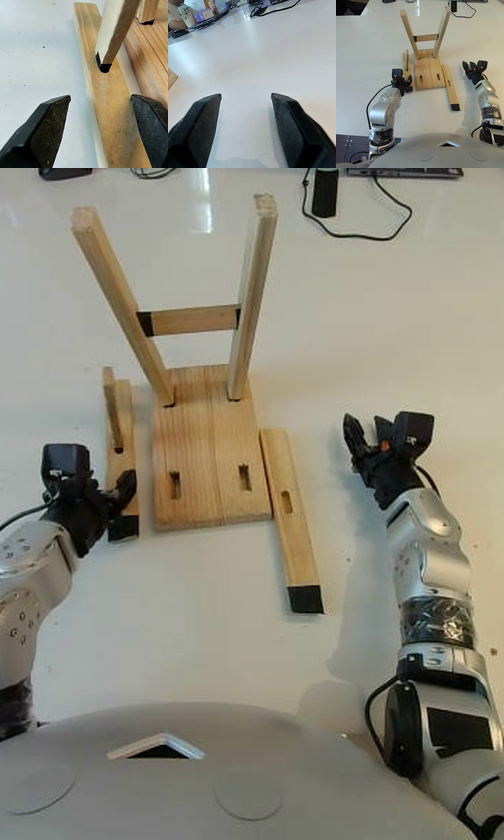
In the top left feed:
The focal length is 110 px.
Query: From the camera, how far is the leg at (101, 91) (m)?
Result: 0.095
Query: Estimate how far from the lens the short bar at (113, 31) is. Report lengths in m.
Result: 0.069
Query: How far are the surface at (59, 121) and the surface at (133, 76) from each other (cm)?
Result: 10.1
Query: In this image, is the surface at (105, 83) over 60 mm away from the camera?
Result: yes
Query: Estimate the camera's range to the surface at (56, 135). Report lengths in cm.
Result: 7.3
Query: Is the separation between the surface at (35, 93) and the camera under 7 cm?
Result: no
